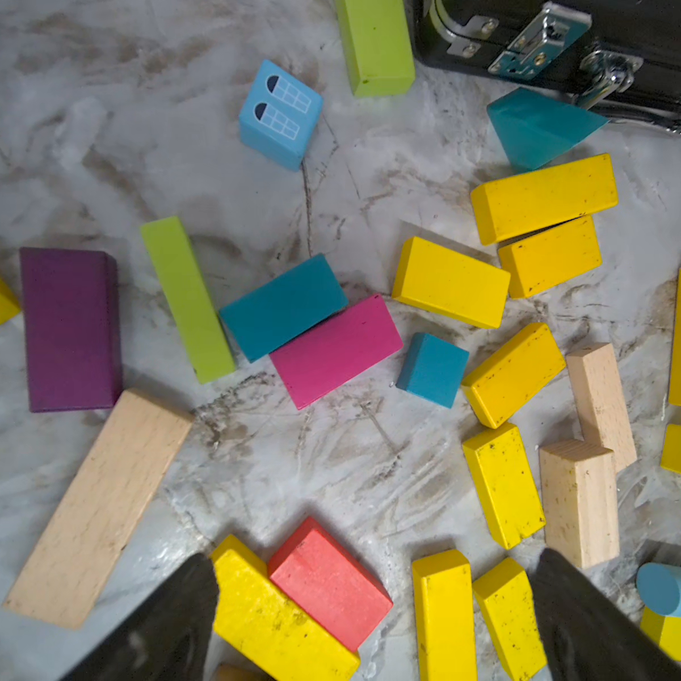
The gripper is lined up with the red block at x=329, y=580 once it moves 22 mm left and 86 mm down.
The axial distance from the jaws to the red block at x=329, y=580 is 56 mm.
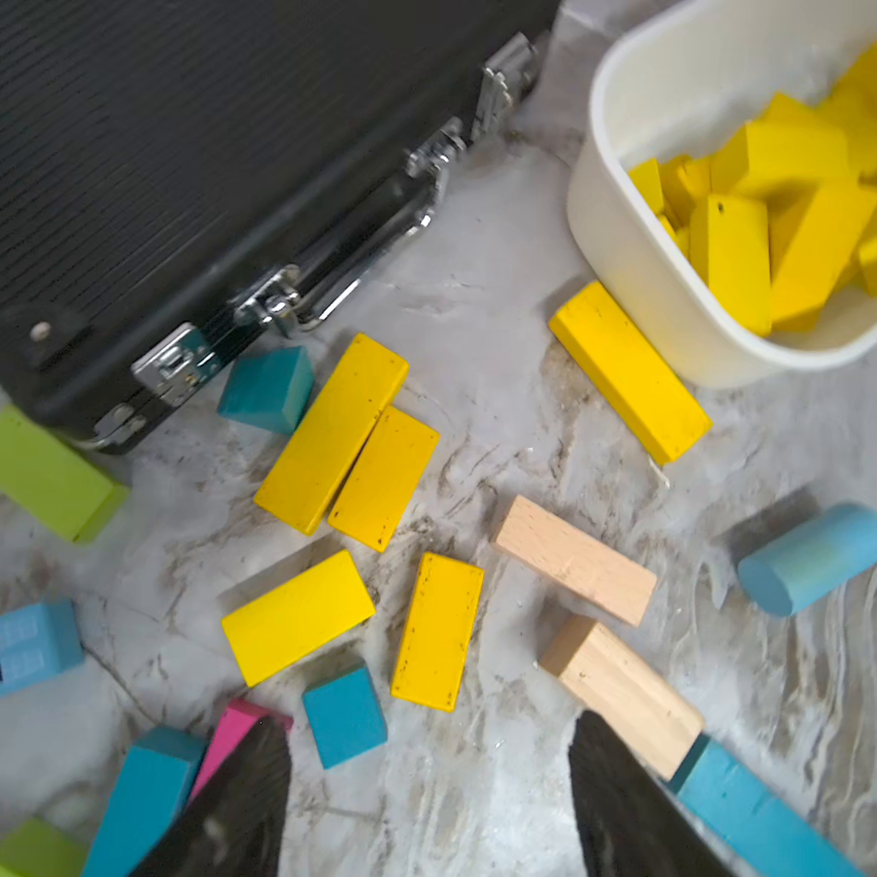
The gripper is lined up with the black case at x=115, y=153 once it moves 122 mm left and 100 mm up.
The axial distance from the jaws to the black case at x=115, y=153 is 159 mm.
